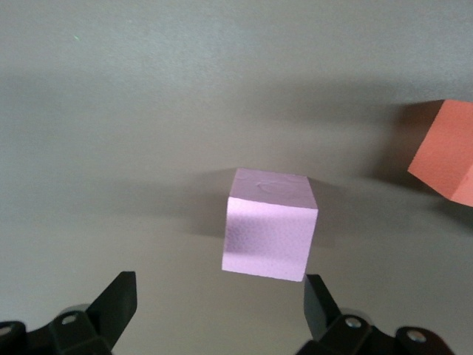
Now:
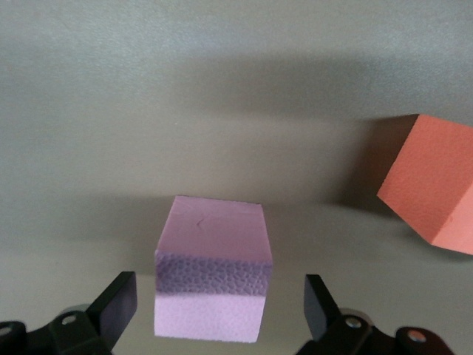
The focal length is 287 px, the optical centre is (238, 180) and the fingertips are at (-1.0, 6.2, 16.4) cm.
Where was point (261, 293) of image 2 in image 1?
[309, 236]
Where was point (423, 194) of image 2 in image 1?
[445, 162]
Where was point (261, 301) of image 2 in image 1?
[307, 243]
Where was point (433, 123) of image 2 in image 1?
[456, 105]
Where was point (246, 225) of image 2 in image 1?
[295, 188]
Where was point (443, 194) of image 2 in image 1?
[462, 160]
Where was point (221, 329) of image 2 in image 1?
[274, 267]
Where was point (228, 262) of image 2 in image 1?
[283, 209]
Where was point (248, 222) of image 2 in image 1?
[297, 186]
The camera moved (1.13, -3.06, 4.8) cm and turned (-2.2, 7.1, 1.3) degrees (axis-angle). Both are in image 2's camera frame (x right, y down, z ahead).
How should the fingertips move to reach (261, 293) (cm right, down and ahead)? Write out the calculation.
In image 1: (309, 236)
Lens distortion: small
Without the rotation = (309, 236) rotated by (2.2, -7.1, -1.3) degrees = (273, 222)
Shift in y = 222 − 293 = -71 px
Pixels from centre = 222 − 180 = 42 px
Depth = (focal length × move down − pixels from centre × move ahead) ÷ shift = (287 × (-3.06) − 42 × 4.8) ÷ (-71) = (-878.22 − 201.6) ÷ (-71) = -1079.82 ÷ (-71) = 15.2 cm
Right of the camera = (x − centre x) × depth ÷ focal length = (261 − 238) × 15.2 ÷ 287 = 1.2 cm
Down from the camera = (y − centre y) × depth ÷ focal length = (293 − 180) × 15.2 ÷ 287 = 6.0 cm
From the fingertips = (right, down, depth) − fingertips = (1.2, 6.0, 15.2) − (-1.0, 6.2, 16.4) = (2.2, -0.2, -1.2) cm
Would the fingertips close on that exact spot? maybe
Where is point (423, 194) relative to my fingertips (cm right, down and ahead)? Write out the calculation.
In image 1: (445, 162)
Lens distortion: small
Without the rotation = (445, 162) rotated by (2.2, -7.1, -1.3) degrees = (395, 149)
Shift in y = 149 − 194 = -45 px
Pixels from centre = 149 − 180 = -31 px
Depth = (focal length × move down − pixels from centre × move ahead) ÷ shift = (287 × (-3.06) − (-31) × 4.8) ÷ (-45) = (-878.22 − (-148.8)) ÷ (-45) = -729.42 ÷ (-45) = 16.2 cm
Right of the camera = (x − centre x) × depth ÷ focal length = (423 − 238) × 16.2 ÷ 287 = 10.4 cm
Down from the camera = (y − centre y) × depth ÷ focal length = (194 − 180) × 16.2 ÷ 287 = 0.8 cm
From the fingertips = (right, down, depth) − fingertips = (10.4, 0.8, 16.2) − (-1.0, 6.2, 16.4) = (11.4, -5.4, -0.2) cm
Would the fingertips close on that exact spot? no
